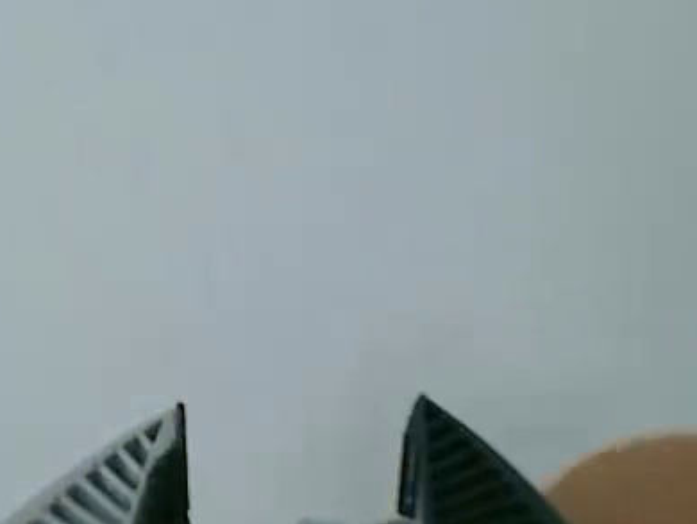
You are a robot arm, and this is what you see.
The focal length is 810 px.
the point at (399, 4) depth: 33.5 centimetres
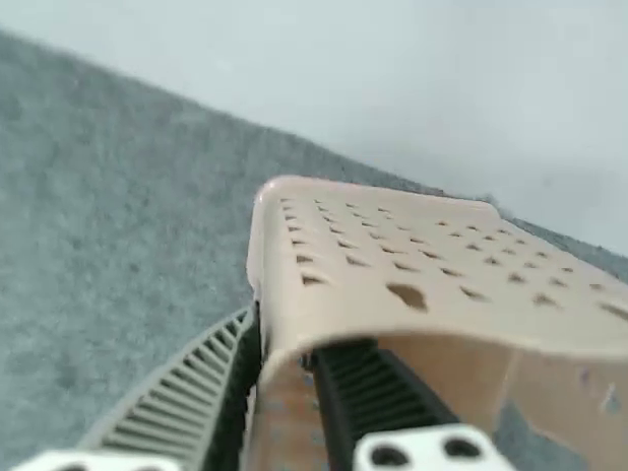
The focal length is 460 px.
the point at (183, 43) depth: 30.5 centimetres
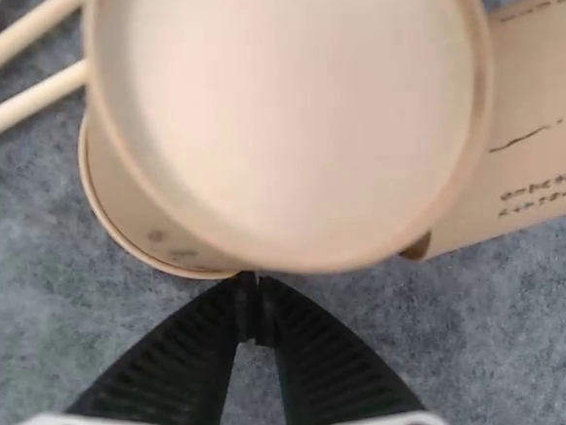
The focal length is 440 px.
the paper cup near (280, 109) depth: 6.0 centimetres
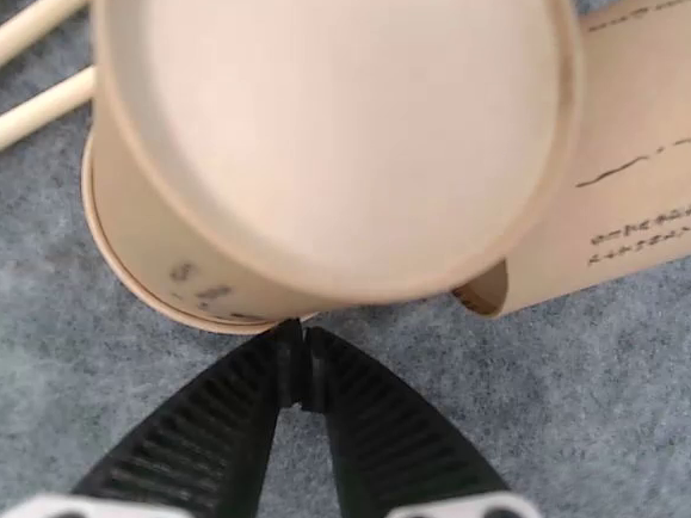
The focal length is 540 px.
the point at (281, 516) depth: 13.9 centimetres
